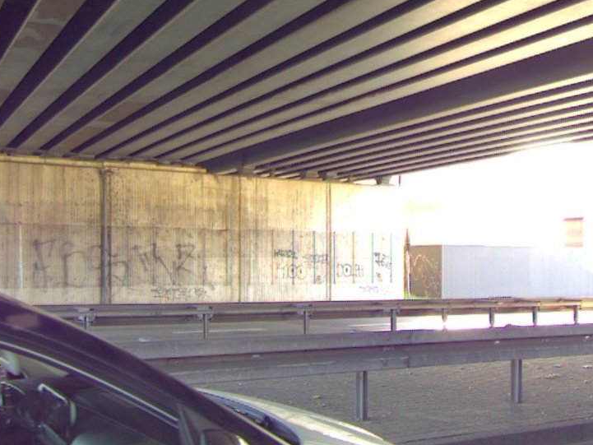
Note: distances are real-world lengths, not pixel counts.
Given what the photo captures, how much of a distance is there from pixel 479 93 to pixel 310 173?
44.7 feet

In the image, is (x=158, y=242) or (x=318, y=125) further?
(x=158, y=242)

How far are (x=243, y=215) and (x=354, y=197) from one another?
5.45m

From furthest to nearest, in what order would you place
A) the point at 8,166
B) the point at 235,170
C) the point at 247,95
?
the point at 235,170 > the point at 8,166 > the point at 247,95

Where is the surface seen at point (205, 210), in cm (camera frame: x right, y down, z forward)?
(-339, -41, 2936)

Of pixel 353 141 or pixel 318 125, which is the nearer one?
pixel 318 125

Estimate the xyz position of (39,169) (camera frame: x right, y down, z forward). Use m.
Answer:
(-8.36, -1.69, 25.66)

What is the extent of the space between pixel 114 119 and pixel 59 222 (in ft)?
14.6

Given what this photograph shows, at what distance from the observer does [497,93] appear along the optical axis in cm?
1944

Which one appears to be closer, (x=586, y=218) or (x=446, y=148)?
(x=446, y=148)

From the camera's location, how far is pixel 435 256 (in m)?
37.6

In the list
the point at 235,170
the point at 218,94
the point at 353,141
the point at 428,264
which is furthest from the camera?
the point at 428,264

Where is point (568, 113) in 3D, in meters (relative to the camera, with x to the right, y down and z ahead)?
(7.06, -2.72, 22.44)

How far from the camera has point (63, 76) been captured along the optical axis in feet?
54.3

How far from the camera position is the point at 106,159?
27.3 m

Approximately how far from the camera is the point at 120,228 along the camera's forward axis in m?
27.3

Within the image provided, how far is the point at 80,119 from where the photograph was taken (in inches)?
854

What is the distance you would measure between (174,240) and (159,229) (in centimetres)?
71

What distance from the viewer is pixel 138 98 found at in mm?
18938

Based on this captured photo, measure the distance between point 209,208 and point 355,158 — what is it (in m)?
5.99

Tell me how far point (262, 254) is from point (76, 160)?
8152 millimetres

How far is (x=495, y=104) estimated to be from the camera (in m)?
20.8

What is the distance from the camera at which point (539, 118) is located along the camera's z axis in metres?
23.5
